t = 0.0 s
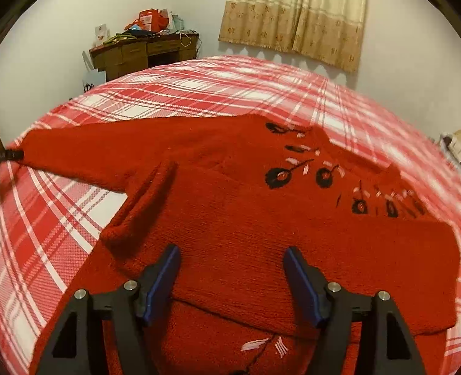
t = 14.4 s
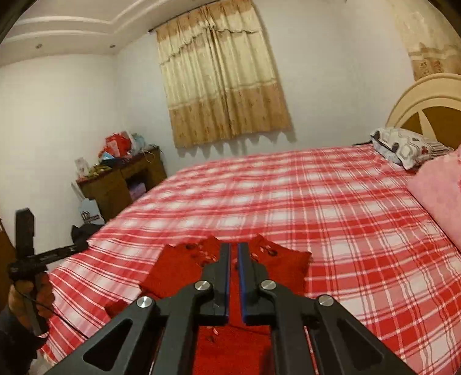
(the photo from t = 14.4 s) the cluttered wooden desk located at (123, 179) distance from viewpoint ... 1.881 m.
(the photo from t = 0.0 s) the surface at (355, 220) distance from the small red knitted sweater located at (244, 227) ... 0.102 m.
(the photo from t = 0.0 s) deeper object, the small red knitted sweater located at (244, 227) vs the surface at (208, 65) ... The surface at (208, 65).
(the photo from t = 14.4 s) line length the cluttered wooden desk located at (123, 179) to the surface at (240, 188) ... 1.627 m.
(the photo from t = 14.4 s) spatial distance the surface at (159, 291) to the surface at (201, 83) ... 2.221 m.
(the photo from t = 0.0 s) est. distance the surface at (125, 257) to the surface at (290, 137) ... 0.224 m.
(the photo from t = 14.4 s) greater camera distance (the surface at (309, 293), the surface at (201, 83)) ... The surface at (201, 83).
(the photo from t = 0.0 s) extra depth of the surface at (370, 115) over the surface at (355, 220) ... 0.317 m.
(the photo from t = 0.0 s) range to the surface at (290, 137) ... 0.229 m.
